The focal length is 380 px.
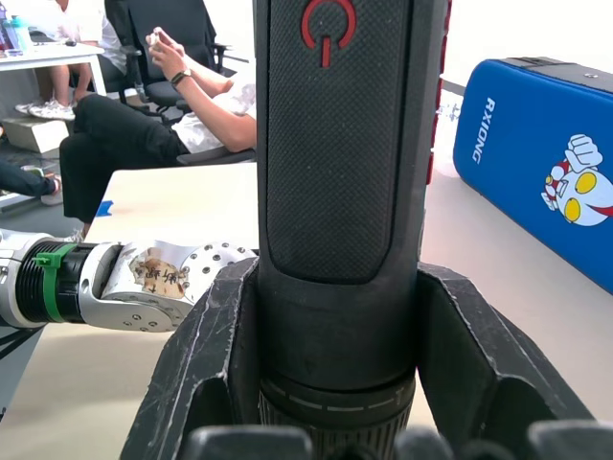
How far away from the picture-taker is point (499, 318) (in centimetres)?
6.5

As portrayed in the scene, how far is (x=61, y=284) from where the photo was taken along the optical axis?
0.235 metres

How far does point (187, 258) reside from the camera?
9.91 inches

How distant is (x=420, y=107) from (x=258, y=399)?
6.6 centimetres

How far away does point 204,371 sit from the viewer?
5.7 centimetres

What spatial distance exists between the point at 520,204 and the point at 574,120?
129mm

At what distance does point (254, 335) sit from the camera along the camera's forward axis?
7.8cm

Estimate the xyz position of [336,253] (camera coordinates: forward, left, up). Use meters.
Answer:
(0.069, -0.005, -0.005)

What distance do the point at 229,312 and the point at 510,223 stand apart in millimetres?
560

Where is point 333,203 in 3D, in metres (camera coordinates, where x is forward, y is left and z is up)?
(0.066, -0.004, 0.004)

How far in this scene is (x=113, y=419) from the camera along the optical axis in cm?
28.2

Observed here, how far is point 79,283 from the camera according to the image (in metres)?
0.235

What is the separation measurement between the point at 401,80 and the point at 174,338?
5.8 cm

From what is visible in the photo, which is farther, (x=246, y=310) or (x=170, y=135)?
(x=170, y=135)

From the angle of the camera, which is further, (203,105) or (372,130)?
(203,105)

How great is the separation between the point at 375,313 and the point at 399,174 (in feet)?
0.089

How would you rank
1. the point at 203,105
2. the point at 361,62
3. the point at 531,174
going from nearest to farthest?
the point at 361,62 → the point at 531,174 → the point at 203,105

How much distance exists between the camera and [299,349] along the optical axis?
7.6cm

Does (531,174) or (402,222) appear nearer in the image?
(402,222)

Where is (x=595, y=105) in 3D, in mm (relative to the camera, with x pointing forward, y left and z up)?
(412, -316, 133)

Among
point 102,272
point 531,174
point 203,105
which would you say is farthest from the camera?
point 203,105

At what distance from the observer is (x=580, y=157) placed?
0.430 m

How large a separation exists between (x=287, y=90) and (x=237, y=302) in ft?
0.129
